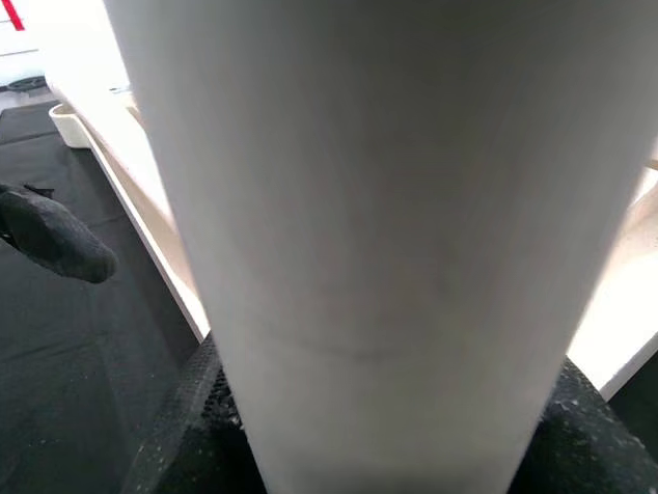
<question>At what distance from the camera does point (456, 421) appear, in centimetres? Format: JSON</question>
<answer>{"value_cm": 5.9}</answer>
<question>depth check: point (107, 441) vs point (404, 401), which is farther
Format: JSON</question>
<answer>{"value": "point (107, 441)"}</answer>
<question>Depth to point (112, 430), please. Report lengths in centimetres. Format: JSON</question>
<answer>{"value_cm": 23.0}</answer>
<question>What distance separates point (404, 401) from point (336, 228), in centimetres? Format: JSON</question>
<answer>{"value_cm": 2.7}</answer>
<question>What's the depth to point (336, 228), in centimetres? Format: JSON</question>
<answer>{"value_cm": 4.6}</answer>
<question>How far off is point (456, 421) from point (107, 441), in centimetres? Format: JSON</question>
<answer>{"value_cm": 22.9}</answer>
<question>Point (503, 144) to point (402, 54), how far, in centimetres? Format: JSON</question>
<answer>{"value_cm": 1.3}</answer>
